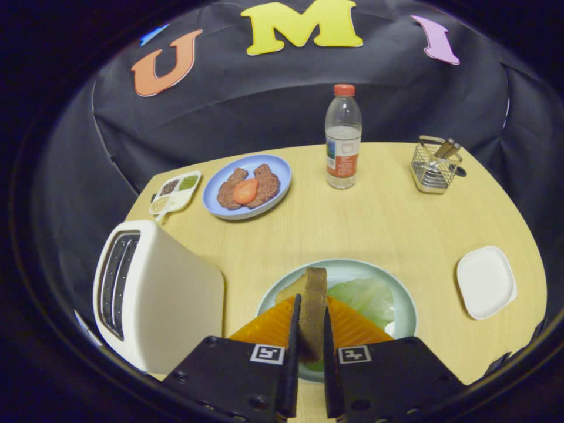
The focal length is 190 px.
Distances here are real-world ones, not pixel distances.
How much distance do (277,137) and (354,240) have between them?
1.598ft

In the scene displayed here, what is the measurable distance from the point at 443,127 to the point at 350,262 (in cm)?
74.9

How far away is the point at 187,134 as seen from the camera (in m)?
0.564

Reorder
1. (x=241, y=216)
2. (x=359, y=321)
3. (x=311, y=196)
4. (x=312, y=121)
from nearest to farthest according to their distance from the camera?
(x=359, y=321) < (x=241, y=216) < (x=311, y=196) < (x=312, y=121)

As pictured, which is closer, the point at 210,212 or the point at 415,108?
the point at 210,212

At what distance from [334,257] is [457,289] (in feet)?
0.704

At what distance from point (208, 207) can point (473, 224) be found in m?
0.537

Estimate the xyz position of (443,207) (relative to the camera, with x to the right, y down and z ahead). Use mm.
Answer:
(315, -11, 272)

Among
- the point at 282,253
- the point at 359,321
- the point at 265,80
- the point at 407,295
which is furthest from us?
the point at 265,80

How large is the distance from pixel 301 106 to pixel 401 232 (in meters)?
0.505

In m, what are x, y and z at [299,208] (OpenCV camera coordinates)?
(0.032, -0.006, 0.349)

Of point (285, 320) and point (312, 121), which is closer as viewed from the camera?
point (285, 320)

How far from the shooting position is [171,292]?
0.142 m

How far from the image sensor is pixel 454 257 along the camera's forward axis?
0.200 meters

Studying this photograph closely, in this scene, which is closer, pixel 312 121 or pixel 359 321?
pixel 359 321

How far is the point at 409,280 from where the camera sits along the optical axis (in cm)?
20.6

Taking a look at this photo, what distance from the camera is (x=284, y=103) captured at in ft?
1.640

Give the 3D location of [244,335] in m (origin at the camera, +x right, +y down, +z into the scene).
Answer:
(-0.024, 0.075, 0.079)

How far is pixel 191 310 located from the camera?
16.0 cm

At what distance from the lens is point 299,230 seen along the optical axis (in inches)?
12.41

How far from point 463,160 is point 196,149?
907mm

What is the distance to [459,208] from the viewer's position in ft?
0.844

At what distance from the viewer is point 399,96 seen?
1.374 feet
